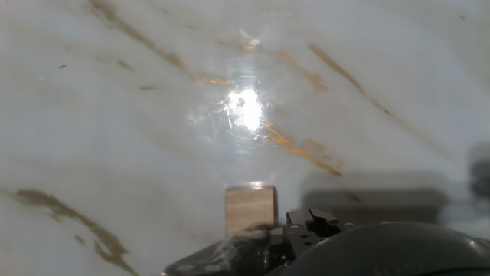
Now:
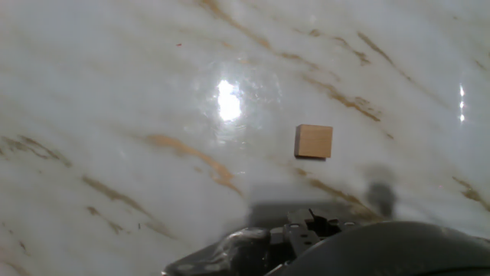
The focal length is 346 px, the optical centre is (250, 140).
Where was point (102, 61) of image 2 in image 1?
out of view
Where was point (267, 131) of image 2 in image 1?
[177, 185]
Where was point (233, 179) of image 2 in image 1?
[128, 253]
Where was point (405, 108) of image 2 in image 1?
[380, 156]
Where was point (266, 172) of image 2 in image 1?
[173, 244]
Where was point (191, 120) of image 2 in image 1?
[75, 168]
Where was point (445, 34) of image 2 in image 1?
[445, 44]
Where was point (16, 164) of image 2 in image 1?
out of view
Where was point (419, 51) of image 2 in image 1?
[404, 71]
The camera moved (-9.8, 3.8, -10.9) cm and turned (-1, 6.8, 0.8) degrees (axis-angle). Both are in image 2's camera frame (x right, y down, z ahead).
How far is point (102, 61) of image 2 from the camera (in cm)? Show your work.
In image 1: out of view, so can't triangulate
Depth ≈ 34.4 cm
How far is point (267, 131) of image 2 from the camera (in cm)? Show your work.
In image 1: (177, 185)
Lens distortion: small
Without the rotation = (177, 185) rotated by (1, -6.8, -0.8) degrees = (134, 182)
Shift in x = 134 - 267 = -133 px
Pixels from centre = 134 - 250 = -116 px
Depth = (focal length × move right - pixels from centre × move ahead) / shift = (346 × (-9.8) - (-116) × (-10.9)) / (-133) = (-3390.8 - 1264.4) / (-133) = -4655.2 / (-133) = 35.0 cm
